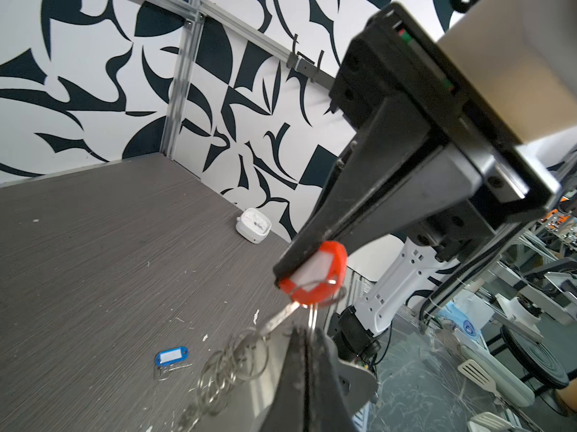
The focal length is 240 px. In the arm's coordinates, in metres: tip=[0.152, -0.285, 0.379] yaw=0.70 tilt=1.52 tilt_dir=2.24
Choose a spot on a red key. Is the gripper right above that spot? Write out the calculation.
Red key: pixel (319, 284)
Going straight down, the gripper lands at: (303, 346)
Gap right in the image: about -0.009 m, after correcting for the viewing angle (in raw pixels, the point is right of the landing spot)
Gap up in the image: about 0.001 m
Image right, in the arm's axes = (cos(yaw), sin(yaw)) = (cos(0.70), sin(0.70)) = (0.765, 0.644)
Image up, in the arm's axes = (-sin(yaw), cos(yaw)) = (-0.644, 0.765)
Move = gap right * image right + gap up * image up = -0.009 * (0.765, 0.644) + 0.001 * (-0.644, 0.765) = (-0.008, -0.005) m
New position = tip + move = (0.152, -0.285) + (-0.008, -0.005) = (0.144, -0.290) m
Length of the move = sqrt((-0.008)^2 + (-0.005)^2) = 0.009 m
Lined up (within 0.02 m)? 0.009 < 0.02, so yes
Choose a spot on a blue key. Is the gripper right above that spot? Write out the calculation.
Blue key: pixel (171, 355)
Going straight down, the gripper lands at: (303, 346)
Gap right in the image: about -0.062 m
Gap up in the image: about 0.175 m, after correcting for the viewing angle (in raw pixels, the point is below the landing spot)
Image right, in the arm's axes = (cos(yaw), sin(yaw)) = (cos(0.70), sin(0.70)) = (0.765, 0.644)
Image up, in the arm's axes = (-sin(yaw), cos(yaw)) = (-0.644, 0.765)
Move = gap right * image right + gap up * image up = -0.062 * (0.765, 0.644) + 0.175 * (-0.644, 0.765) = (-0.160, 0.094) m
New position = tip + move = (0.152, -0.285) + (-0.160, 0.094) = (-0.008, -0.191) m
Length of the move = sqrt((-0.160)^2 + 0.094^2) = 0.186 m
Lined up (within 0.02 m)? 0.186 >= 0.02, so no
